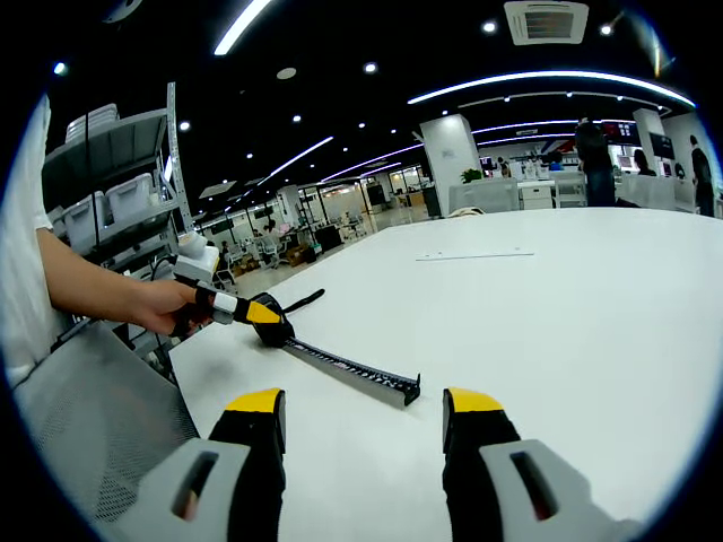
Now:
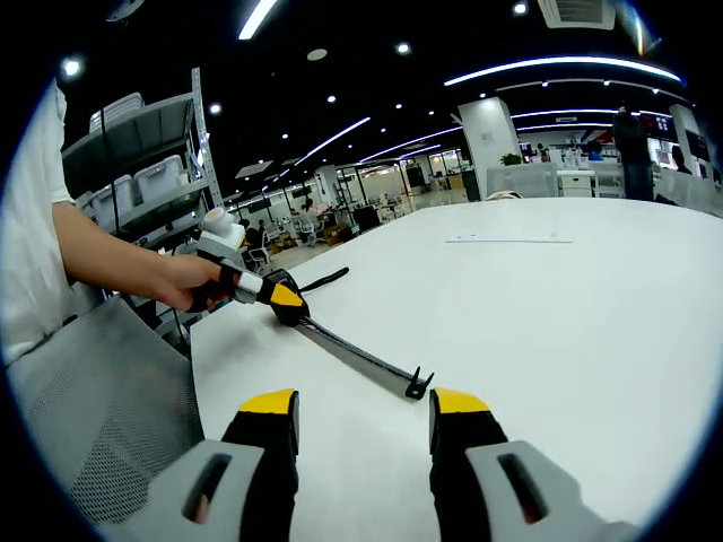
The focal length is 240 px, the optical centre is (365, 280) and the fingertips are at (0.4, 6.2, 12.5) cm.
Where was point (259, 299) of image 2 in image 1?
[236, 319]
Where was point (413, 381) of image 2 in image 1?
[415, 387]
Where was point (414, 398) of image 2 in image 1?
[408, 407]
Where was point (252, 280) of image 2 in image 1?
[226, 300]
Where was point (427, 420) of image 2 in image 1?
[440, 420]
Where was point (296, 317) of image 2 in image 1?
[282, 339]
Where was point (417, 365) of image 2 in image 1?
[417, 372]
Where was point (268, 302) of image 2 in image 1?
[246, 320]
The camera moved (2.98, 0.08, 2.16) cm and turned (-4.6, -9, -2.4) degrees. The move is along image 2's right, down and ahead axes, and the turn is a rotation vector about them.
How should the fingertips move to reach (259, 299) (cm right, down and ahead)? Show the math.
In image 1: (236, 319)
Lens distortion: too large to triangulate
Estimated depth: about 33.1 cm
Right of the camera: about -15.7 cm
Down from the camera: about 2.9 cm
Offset = (right, down, depth) - fingertips = (-15.7, 2.9, 33.1) - (0.4, 6.2, 12.5) = (-16.1, -3.3, 20.6) cm
Between the fingers? no
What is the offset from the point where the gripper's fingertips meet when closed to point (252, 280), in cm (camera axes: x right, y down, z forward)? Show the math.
In image 1: (226, 300)
Lens distortion: too large to triangulate
Estimated depth: about 31.4 cm
Right of the camera: about -16.0 cm
Down from the camera: about 0.1 cm
Offset = (right, down, depth) - fingertips = (-16.0, 0.1, 31.4) - (0.4, 6.2, 12.5) = (-16.4, -6.1, 18.9) cm
Between the fingers? no
